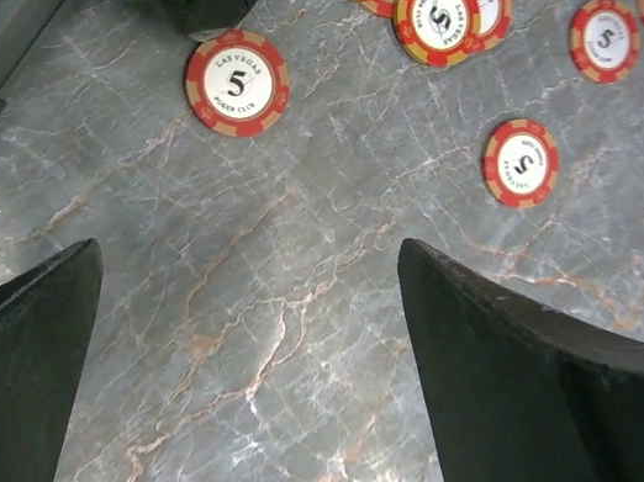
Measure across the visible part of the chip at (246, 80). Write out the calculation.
True span ≈ 4.0 cm
Endpoints: (192, 108), (284, 62)
Span in pixels = √((284 - 192)² + (108 - 62)²) = 103 px
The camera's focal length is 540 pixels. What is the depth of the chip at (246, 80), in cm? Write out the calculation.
Depth = focal length × true span / span in pixels = 540 × 4.0 / 103 = 21.0 cm
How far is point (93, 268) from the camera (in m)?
0.141
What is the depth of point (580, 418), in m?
0.067
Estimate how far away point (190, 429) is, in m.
0.202
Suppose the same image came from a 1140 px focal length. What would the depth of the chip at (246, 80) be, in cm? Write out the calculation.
Depth = focal length × true span / span in pixels = 1140 × 4.0 / 103 = 44.3 cm
